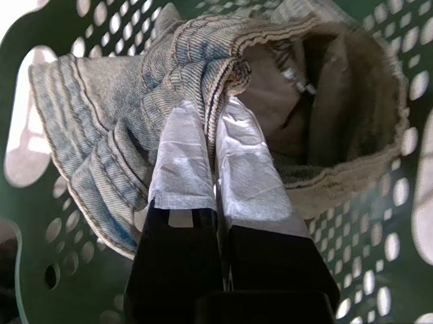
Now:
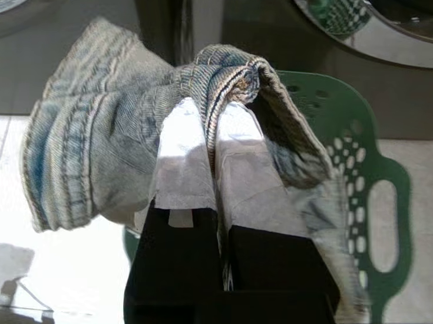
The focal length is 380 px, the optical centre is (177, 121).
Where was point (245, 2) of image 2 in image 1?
out of view
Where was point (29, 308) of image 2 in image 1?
hidden
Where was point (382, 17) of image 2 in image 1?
out of view
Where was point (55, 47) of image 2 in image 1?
out of view
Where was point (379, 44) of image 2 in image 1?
out of view
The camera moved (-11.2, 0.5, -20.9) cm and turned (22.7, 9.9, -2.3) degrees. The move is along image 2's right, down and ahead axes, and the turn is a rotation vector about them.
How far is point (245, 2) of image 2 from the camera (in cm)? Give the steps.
In image 1: out of view, so can't triangulate
Depth ≈ 46.0 cm
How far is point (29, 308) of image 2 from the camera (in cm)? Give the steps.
In image 1: hidden, so can't triangulate
Depth ≈ 68.1 cm
